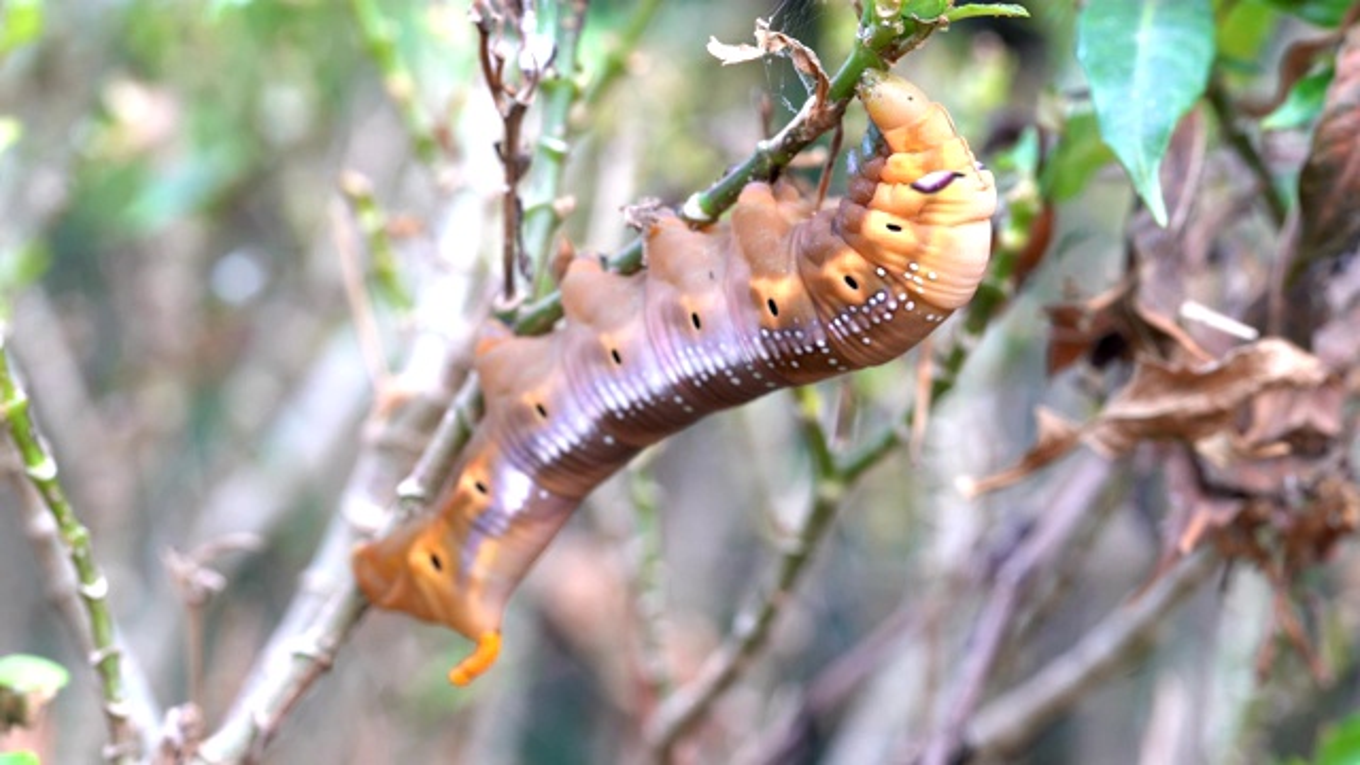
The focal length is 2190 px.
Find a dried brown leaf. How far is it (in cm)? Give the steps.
Position in the image: (1178, 406)
Edges: (961, 487), (1318, 360)
Apparent size = √((1318 − 961)² + (487 − 360)²) = 379 px
Physical size ≈ 4.5 cm
Distance = focal length × physical size ÷ apparent size = 2190 × 4.5 ÷ 379 = 26.0 cm
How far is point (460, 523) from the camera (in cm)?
24.9
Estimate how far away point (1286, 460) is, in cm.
27.6
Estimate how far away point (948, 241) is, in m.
0.215
